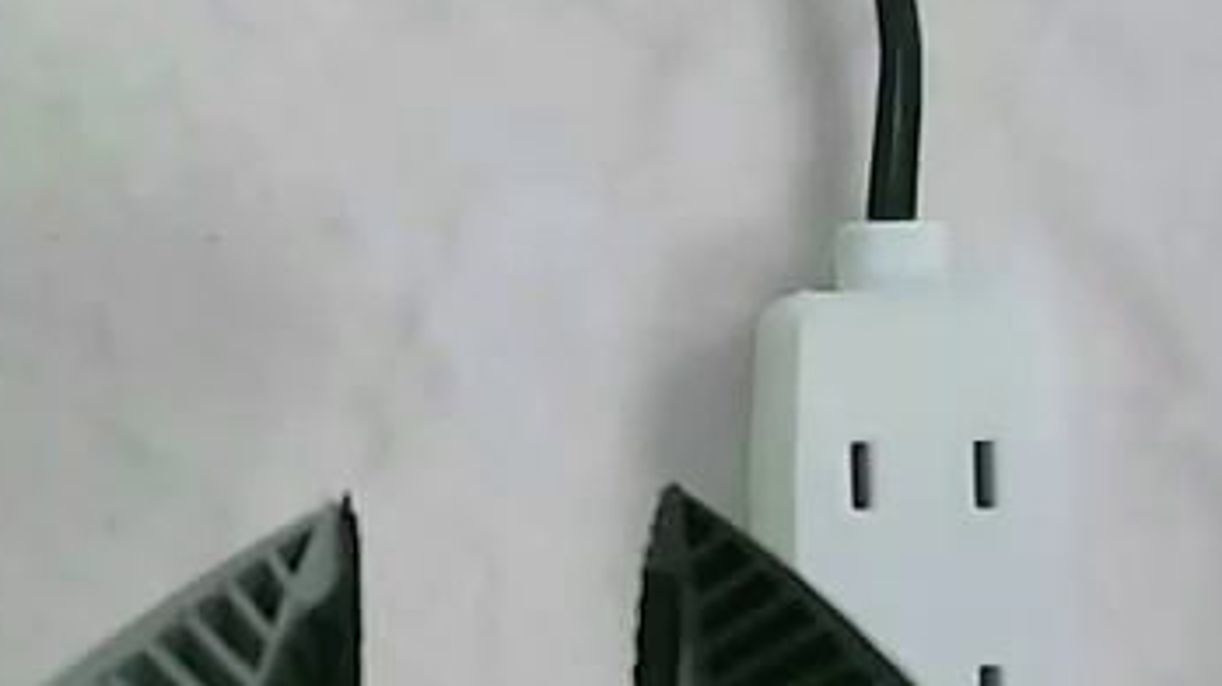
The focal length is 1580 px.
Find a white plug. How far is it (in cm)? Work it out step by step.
Location: (908, 432)
Edge pixels: (750, 510), (1058, 496)
Size in the image = sqrt((1058 - 750)^2 + (510 - 496)^2) = 308 px
Physical size: about 3.0 cm
Depth = focal length * physical size / size in the image = 1580 * 3.0 / 308 = 15.4 cm
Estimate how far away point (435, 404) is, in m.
0.177
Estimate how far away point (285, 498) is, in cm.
17.8
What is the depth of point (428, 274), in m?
0.178
